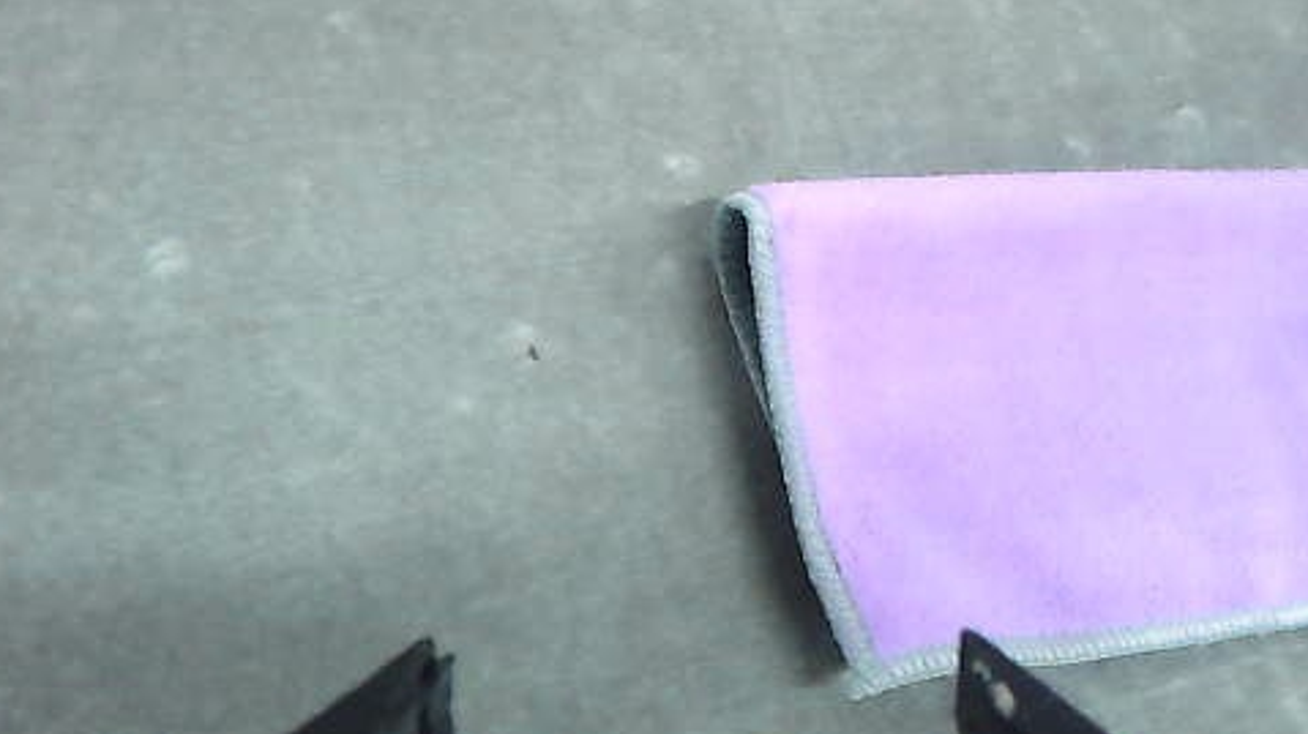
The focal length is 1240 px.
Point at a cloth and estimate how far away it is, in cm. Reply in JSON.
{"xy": [1090, 416], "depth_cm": 31.6}
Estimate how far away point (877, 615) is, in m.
0.27
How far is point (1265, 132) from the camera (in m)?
0.40
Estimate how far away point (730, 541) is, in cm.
28.5
